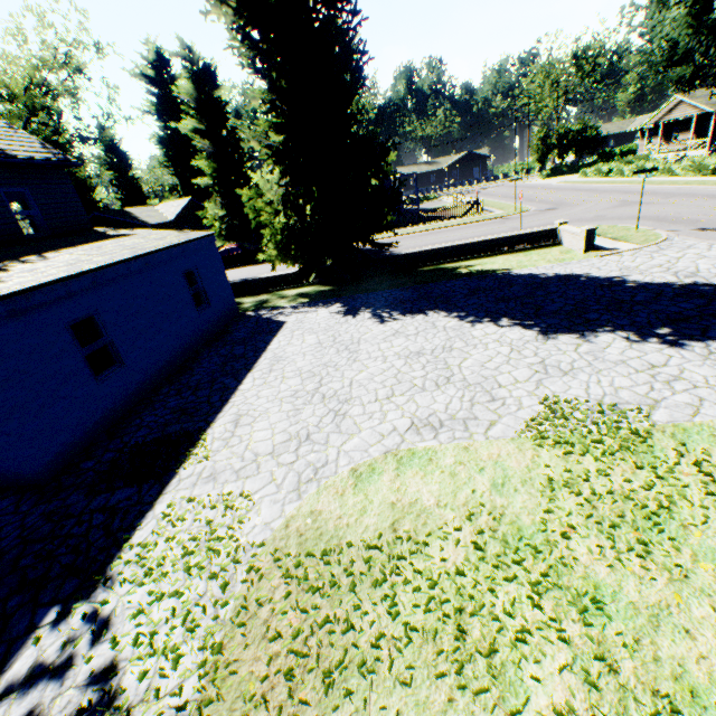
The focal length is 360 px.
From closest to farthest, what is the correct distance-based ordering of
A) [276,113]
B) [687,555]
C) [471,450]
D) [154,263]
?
[687,555] < [471,450] < [154,263] < [276,113]

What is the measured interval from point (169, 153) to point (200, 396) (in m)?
53.5

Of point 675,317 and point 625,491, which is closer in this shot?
point 625,491

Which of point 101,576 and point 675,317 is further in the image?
point 675,317

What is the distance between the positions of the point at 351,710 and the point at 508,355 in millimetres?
6967

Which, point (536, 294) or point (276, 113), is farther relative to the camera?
point (276, 113)

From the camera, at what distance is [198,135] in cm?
2936

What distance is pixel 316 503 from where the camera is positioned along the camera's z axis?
17.4ft

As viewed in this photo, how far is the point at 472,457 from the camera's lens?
5586mm

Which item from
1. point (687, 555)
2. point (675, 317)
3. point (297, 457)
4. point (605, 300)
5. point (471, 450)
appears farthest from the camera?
point (605, 300)

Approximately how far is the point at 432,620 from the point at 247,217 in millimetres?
33639

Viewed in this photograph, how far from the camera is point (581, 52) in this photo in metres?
59.0

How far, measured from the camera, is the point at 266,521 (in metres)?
5.16

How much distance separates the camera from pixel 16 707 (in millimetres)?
3621

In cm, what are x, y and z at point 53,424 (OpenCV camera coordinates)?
(-620, 135, 728)

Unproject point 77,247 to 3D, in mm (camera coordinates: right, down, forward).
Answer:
(-8495, -3340, 10852)

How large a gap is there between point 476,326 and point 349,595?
25.6ft

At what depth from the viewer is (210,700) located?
3352mm

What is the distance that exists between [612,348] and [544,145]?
6042 cm

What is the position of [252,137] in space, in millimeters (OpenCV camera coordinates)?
(-3959, -8274, 13406)

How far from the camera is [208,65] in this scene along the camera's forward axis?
27.0m

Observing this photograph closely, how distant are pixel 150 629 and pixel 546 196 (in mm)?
41440

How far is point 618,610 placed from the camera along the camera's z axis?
3.44 metres
